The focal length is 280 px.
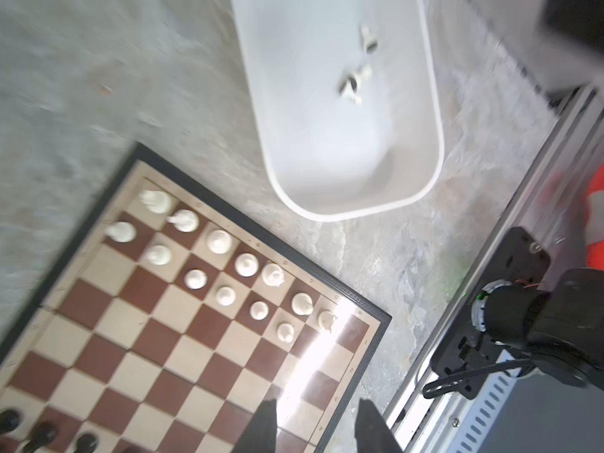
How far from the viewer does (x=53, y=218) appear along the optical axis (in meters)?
0.256

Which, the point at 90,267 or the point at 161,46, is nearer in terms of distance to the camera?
the point at 90,267

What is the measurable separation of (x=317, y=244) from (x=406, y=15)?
218 millimetres

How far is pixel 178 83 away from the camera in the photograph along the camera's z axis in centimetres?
28.3

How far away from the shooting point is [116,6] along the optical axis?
0.277 m

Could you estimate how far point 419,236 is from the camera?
32.4cm

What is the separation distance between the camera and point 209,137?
285 millimetres

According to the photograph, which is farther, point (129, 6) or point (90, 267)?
point (129, 6)

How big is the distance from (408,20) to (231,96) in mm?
178

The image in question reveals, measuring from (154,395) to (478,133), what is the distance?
437 mm

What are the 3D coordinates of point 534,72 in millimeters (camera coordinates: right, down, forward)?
(341, -209, 418)

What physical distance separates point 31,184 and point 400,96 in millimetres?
345

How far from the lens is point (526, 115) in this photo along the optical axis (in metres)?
0.364

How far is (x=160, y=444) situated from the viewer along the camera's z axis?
24.5 cm

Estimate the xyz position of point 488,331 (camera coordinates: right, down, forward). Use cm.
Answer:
(21.6, 11.4, 30.7)

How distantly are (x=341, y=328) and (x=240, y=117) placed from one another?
223mm

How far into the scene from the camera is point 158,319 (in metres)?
0.251

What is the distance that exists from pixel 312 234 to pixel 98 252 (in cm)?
18.9

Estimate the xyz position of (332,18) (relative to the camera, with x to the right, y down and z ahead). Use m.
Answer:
(0.032, -0.200, 0.312)

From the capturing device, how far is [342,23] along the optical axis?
12.35 inches
